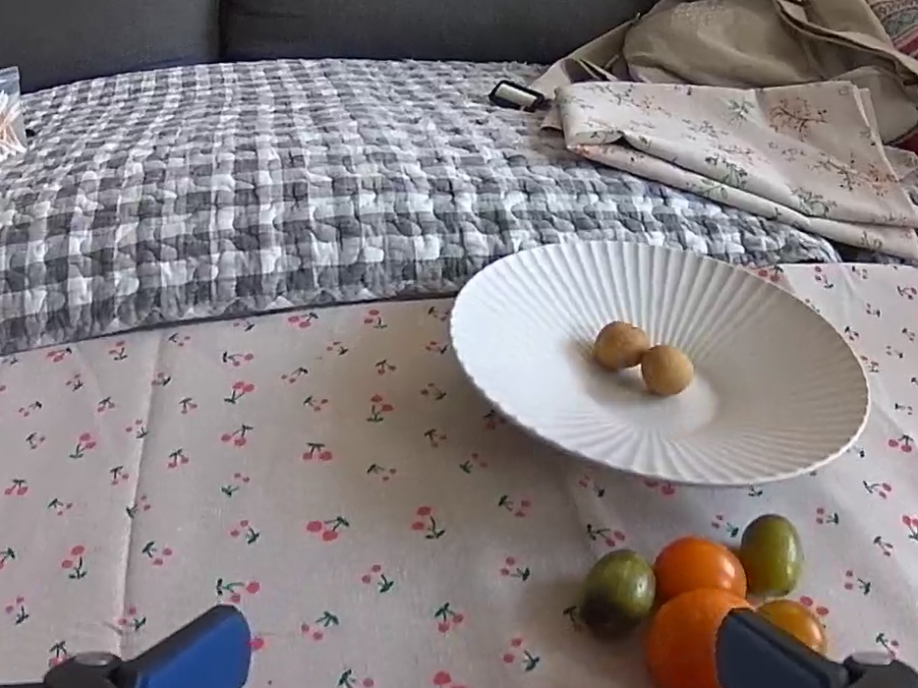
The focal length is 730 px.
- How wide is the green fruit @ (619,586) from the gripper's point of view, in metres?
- 0.027 metres.
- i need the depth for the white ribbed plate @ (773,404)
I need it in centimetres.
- 35.7 centimetres.
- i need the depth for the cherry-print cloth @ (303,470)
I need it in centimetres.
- 32.8 centimetres.
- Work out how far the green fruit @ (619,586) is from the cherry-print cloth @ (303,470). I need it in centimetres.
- 15.4 centimetres.
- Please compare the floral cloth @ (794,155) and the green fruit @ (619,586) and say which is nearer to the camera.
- The green fruit.
